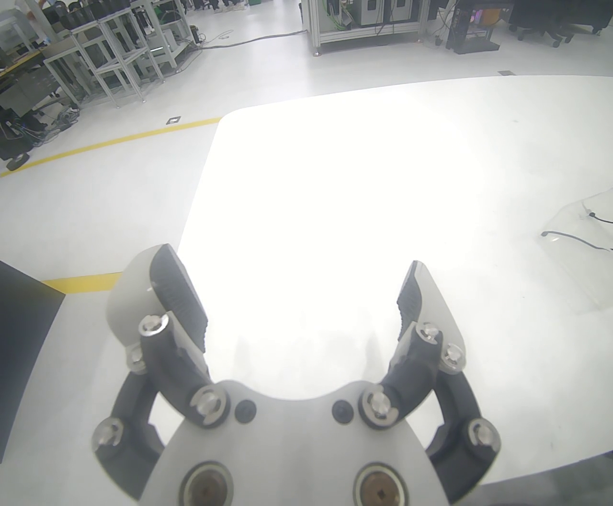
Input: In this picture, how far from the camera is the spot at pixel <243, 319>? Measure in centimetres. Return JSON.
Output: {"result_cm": 23.0}
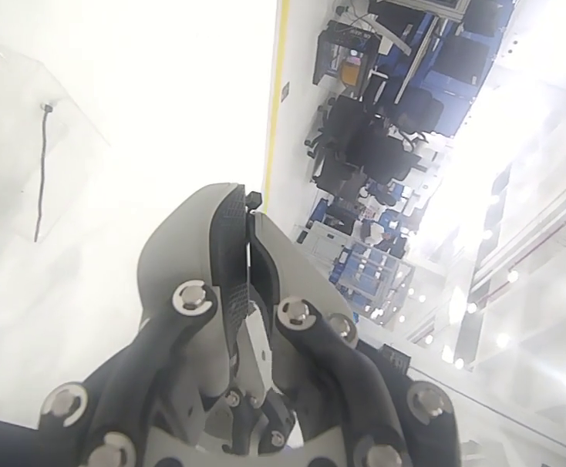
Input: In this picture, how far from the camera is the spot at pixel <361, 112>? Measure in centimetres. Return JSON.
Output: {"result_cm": 413.1}
